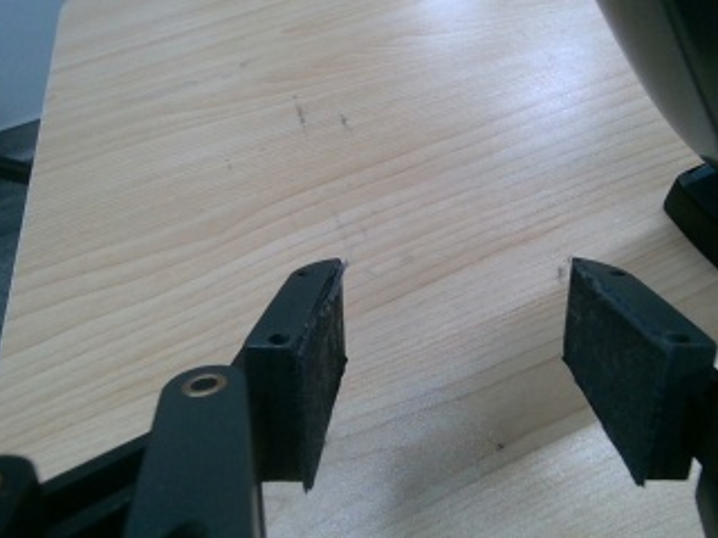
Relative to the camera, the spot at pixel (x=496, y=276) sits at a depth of seven inches.
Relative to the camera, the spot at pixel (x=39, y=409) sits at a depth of seven inches.
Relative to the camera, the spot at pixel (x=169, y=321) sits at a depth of eight inches.
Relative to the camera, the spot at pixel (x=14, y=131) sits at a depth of fifty-four inches.
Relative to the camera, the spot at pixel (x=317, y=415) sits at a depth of three inches.
